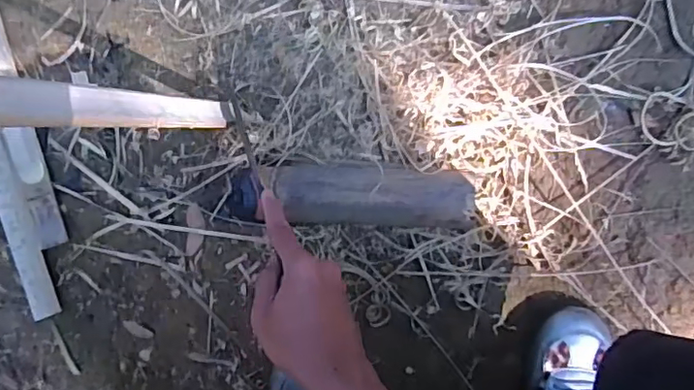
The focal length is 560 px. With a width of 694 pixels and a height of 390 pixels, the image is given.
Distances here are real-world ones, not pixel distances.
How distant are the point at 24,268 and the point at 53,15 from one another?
27.9cm

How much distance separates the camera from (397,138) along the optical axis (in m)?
0.57

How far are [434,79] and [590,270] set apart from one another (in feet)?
0.86

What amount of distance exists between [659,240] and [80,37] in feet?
2.16

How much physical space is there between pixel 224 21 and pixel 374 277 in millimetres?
318

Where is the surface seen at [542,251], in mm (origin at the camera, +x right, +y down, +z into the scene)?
(204, 59, 584)

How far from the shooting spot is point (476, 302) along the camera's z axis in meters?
0.60

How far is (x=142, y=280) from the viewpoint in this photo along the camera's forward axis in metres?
0.62

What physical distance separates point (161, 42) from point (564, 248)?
48.5 cm

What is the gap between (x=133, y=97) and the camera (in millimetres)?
417

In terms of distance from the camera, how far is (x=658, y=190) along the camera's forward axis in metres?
0.59

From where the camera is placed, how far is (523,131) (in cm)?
56.2

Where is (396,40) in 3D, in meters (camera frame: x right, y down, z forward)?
(0.050, -0.154, 0.557)

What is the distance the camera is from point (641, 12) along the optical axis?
1.878 ft

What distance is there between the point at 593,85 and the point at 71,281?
604 mm

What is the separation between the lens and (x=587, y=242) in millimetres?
575

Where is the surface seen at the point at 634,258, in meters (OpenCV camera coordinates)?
(0.305, 0.067, 0.594)

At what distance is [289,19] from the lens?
1.925 feet
